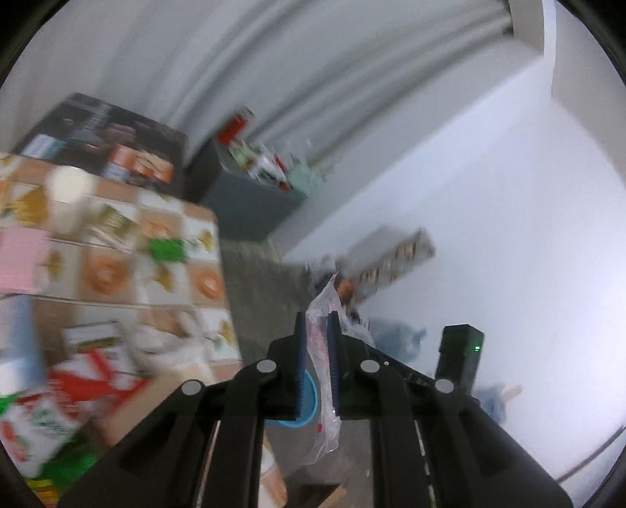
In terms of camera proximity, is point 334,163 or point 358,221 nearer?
point 334,163

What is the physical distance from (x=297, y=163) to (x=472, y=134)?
1.144 meters

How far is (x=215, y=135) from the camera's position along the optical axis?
948 mm

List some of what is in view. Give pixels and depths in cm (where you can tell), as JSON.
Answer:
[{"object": "tiled table", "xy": [204, 281], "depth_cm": 41.5}, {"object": "white paper cup", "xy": [68, 195]}, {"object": "dark board", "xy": [105, 125]}, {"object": "clear plastic bag", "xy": [324, 386]}]

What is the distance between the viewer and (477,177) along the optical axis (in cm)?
135.5

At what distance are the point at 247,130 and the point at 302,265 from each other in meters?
0.992

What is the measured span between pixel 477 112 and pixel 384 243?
1161 millimetres

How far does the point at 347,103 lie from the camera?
3.722 ft

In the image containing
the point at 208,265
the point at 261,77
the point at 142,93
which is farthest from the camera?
the point at 261,77

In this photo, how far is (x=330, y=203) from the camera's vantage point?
1.343 metres

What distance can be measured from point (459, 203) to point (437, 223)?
0.231 m

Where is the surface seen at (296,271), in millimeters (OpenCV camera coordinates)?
(-111, 53, 1624)

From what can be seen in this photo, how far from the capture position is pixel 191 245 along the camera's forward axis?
0.432 m

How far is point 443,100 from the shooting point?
999 mm

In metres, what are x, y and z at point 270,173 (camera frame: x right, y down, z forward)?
(-0.206, -0.434, 1.091)

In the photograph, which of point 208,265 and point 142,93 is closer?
point 208,265

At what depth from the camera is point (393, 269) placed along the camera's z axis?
4.889 feet

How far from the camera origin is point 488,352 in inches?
49.19
